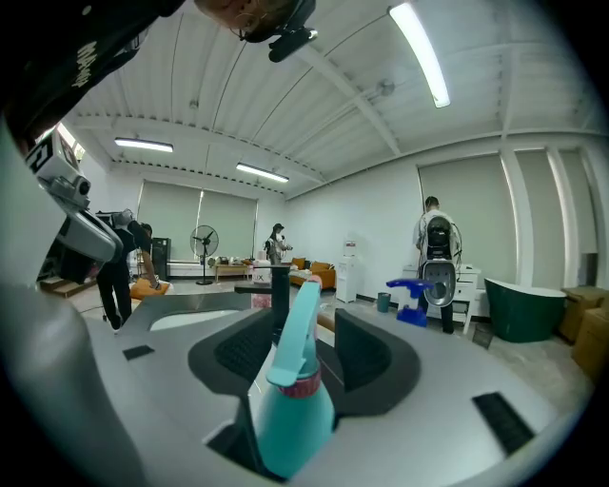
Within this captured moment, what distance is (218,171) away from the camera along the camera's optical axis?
329.4 centimetres

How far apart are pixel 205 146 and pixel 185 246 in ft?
8.615

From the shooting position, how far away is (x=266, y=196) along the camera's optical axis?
461.4 centimetres

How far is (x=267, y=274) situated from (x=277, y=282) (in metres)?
0.101

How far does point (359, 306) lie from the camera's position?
7.527 ft

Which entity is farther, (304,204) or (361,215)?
(304,204)

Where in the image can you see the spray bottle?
(291, 404)

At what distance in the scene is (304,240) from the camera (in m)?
4.053

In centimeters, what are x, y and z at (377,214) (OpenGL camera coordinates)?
(138.9, 49.4, -257.4)

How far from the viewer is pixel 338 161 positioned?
9.355 feet

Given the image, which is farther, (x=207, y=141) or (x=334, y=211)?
(x=334, y=211)

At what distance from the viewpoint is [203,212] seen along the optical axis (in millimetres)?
3575

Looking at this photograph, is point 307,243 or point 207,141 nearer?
point 207,141

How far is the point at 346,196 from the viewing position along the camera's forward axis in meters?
3.120

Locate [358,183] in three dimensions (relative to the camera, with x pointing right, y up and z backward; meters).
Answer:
(1.162, 1.246, -2.915)

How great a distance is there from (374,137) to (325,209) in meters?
1.960

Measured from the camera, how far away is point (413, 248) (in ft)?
6.726

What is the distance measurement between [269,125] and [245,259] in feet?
11.839
